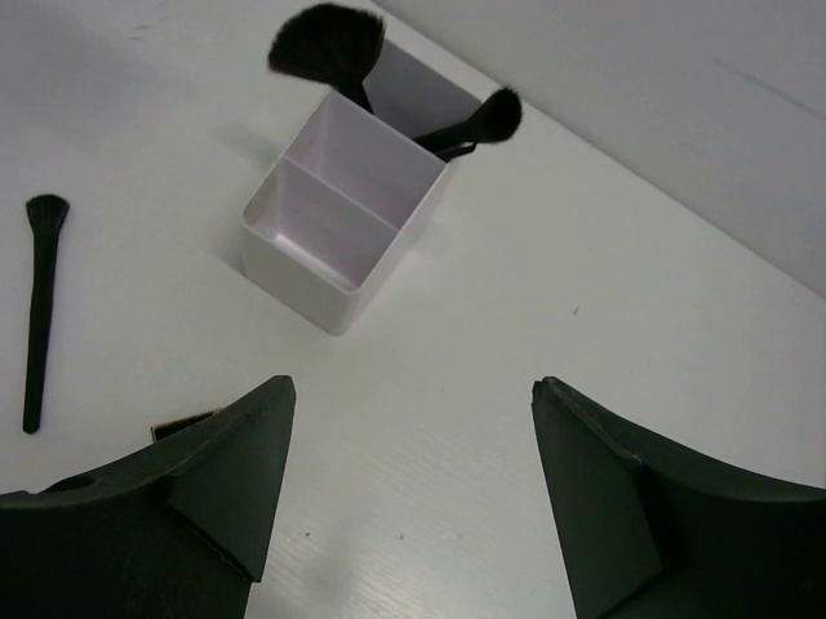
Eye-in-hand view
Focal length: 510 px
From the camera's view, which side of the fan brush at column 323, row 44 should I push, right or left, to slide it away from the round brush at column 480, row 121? right
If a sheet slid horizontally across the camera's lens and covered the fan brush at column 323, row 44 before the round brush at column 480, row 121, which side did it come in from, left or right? left
